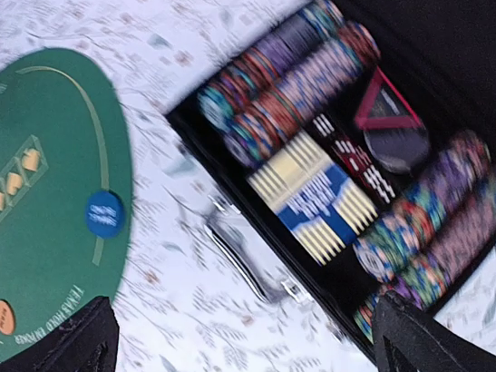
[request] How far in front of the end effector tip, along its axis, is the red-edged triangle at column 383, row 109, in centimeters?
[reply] 18.1 centimeters.
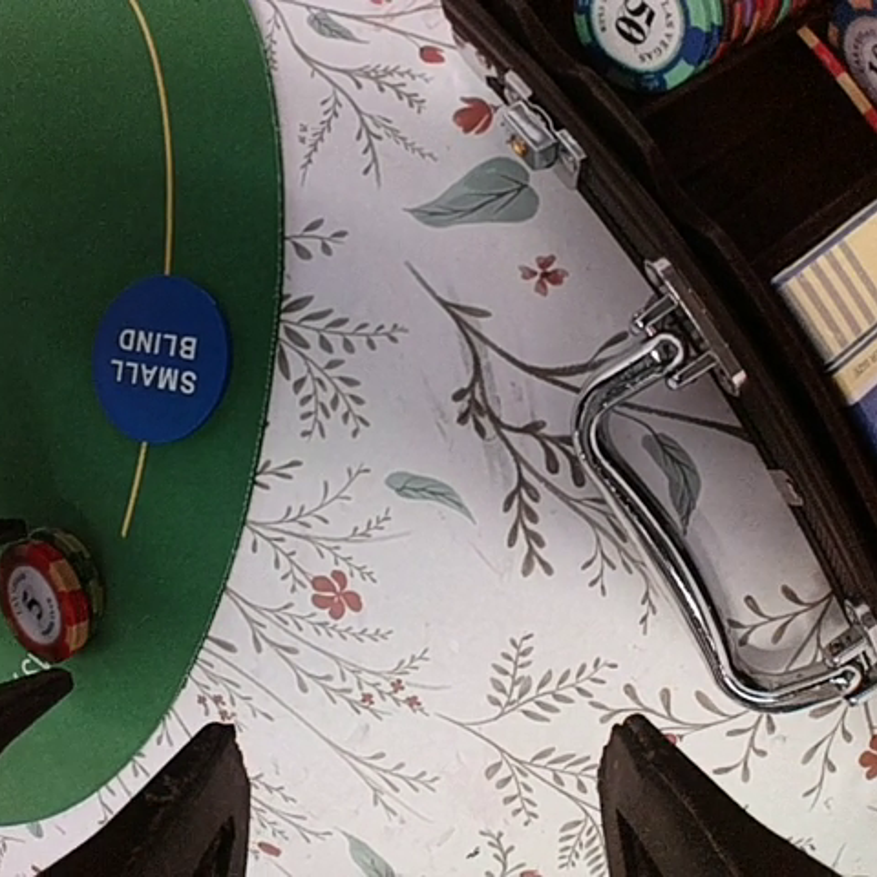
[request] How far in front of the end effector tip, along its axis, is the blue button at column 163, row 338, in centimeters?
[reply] 10.0 centimeters.
